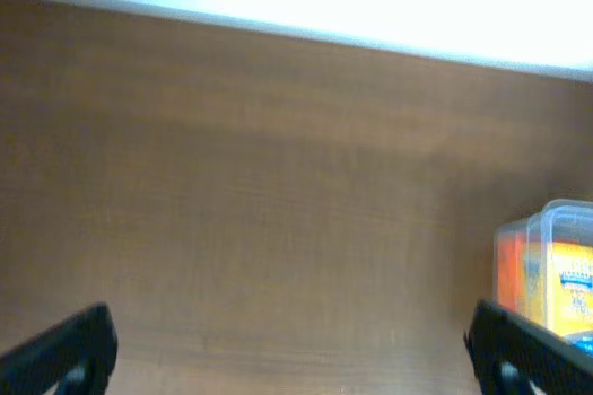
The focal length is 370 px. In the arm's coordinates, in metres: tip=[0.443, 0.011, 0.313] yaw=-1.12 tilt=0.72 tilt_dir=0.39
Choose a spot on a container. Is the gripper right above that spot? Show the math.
Container: pixel (567, 309)
Going straight down, the gripper lands at: (279, 297)
Error right in the picture ≈ 0.265 m
Error up in the picture ≈ -0.010 m
Picture right, in the arm's axes = (cos(yaw), sin(yaw)) = (cos(-1.12), sin(-1.12)) = (0.436, -0.900)
Picture up, in the arm's axes = (-sin(yaw), cos(yaw)) = (0.900, 0.436)
Move = error right · picture right + error up · picture up = 0.265 · (0.436, -0.900) + (-0.010) · (0.900, 0.436) = (0.107, -0.243) m
New position = tip + move = (0.443, 0.011) + (0.107, -0.243) = (0.550, -0.232) m
Length of the move = √(0.107² + (-0.243)²) = 0.266 m
Lined up (within 0.02 m)? 0.266 ≥ 0.02, so no
